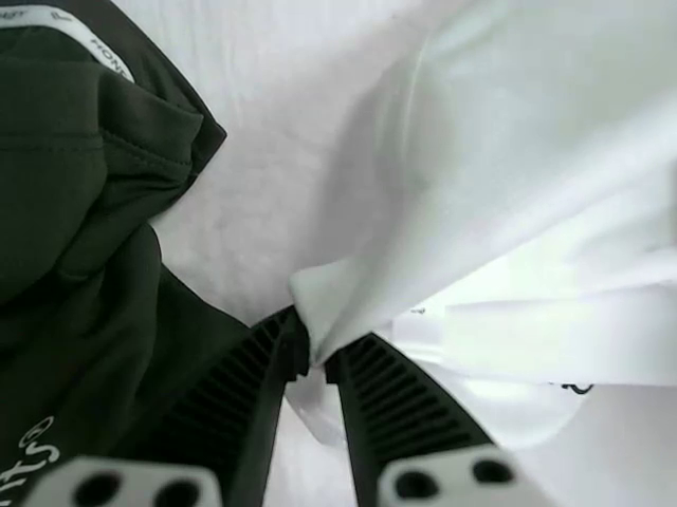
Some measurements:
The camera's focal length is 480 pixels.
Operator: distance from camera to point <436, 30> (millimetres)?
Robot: Approximately 151mm.
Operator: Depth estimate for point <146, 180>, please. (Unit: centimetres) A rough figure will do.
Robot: That's 16cm.
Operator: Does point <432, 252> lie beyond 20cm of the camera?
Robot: nope
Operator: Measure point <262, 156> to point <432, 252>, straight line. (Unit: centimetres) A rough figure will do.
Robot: It comes to 7cm.
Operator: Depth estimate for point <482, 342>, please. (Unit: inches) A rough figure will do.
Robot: About 6in from the camera.
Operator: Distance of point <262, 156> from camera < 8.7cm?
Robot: nope
